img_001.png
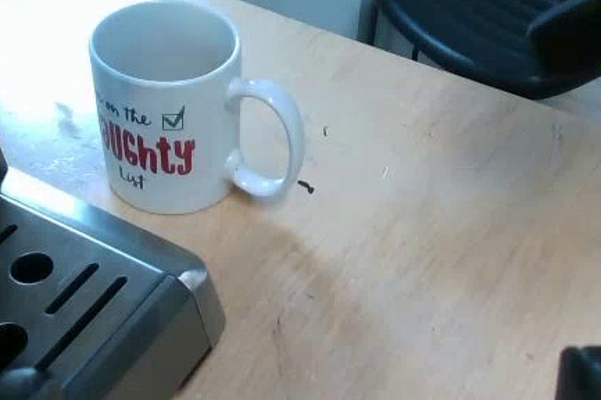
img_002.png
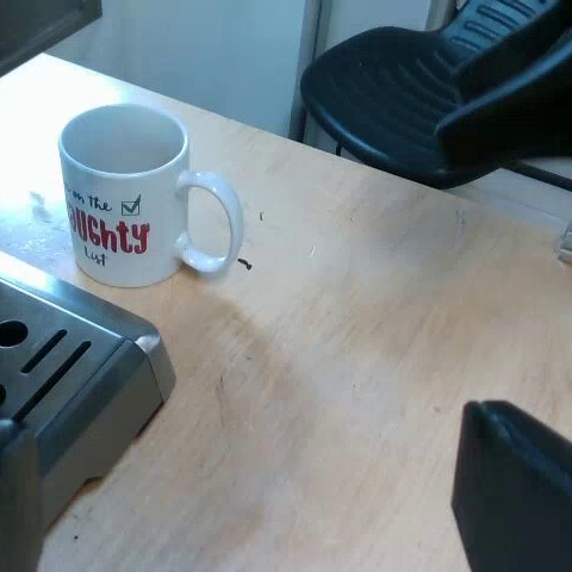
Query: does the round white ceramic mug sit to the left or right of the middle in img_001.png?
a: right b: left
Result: b
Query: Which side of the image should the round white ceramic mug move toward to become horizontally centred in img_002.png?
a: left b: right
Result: b
